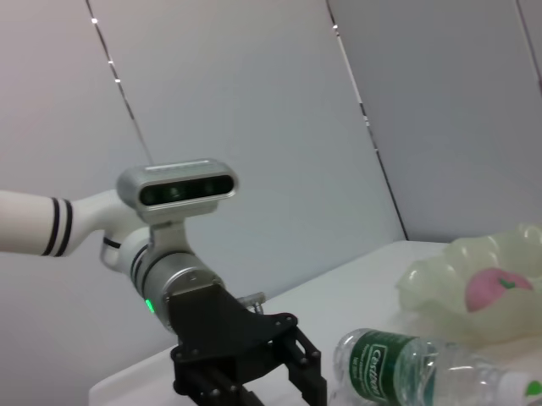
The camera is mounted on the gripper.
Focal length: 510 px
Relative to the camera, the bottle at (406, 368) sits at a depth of 15.6 in.
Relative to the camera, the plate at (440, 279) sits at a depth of 23.3 in.
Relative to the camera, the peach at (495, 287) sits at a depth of 19.5 in.
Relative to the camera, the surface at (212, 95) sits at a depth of 34.5 in.
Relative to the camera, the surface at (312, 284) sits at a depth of 36.0 in.
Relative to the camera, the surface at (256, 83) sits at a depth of 35.4 in.
